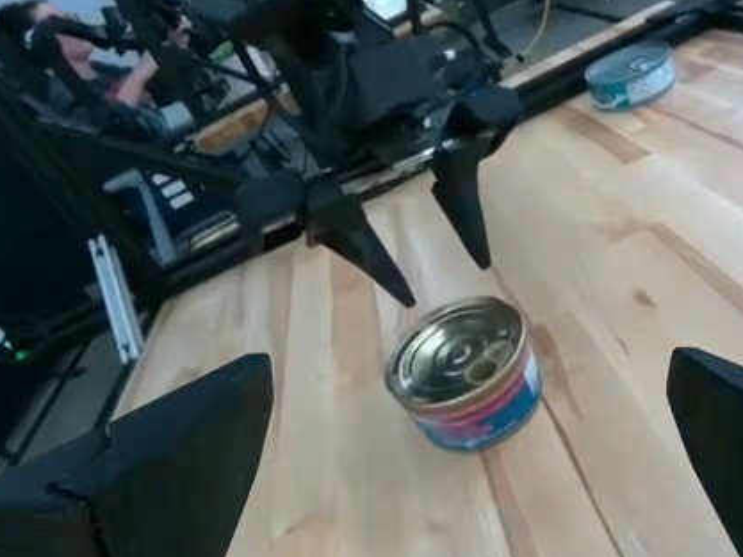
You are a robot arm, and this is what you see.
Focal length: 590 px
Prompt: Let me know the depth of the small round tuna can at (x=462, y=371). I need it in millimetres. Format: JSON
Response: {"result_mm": 314}

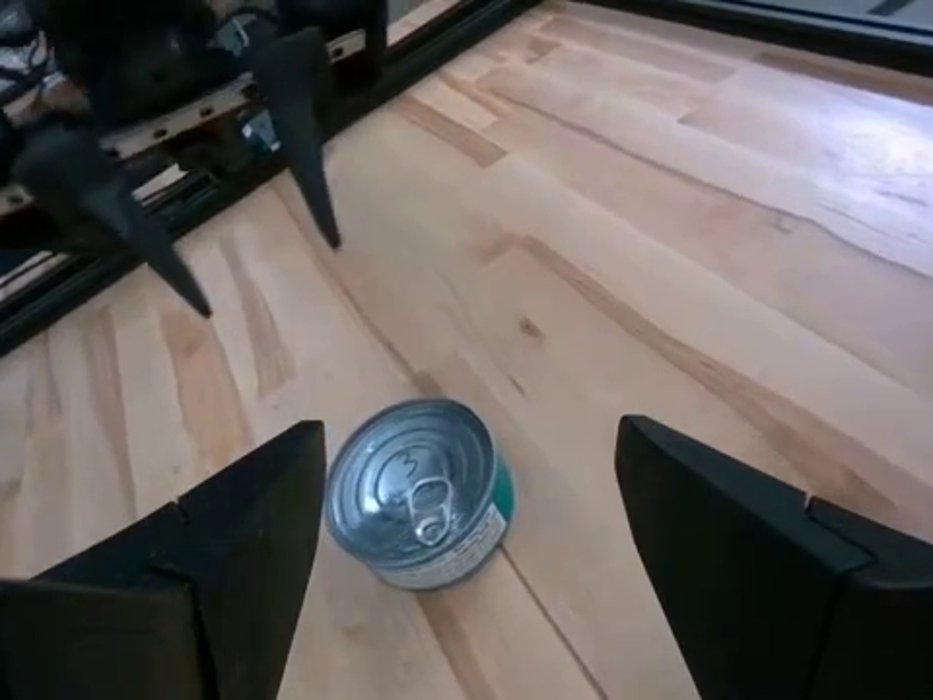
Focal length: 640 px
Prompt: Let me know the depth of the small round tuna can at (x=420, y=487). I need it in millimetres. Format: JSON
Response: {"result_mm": 289}

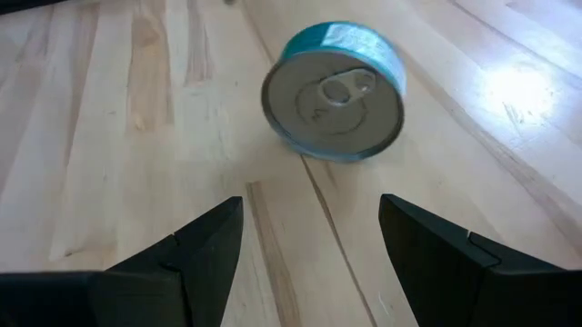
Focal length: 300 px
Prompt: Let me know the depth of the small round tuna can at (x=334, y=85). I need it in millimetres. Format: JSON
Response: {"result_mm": 160}

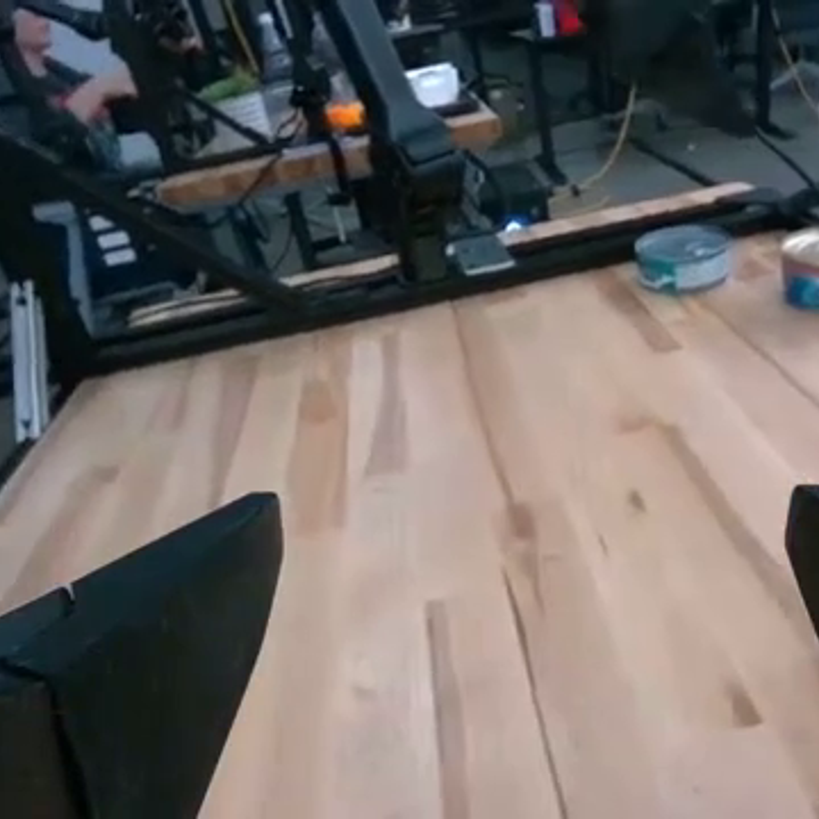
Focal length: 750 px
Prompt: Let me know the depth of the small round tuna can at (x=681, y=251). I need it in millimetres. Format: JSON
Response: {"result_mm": 665}

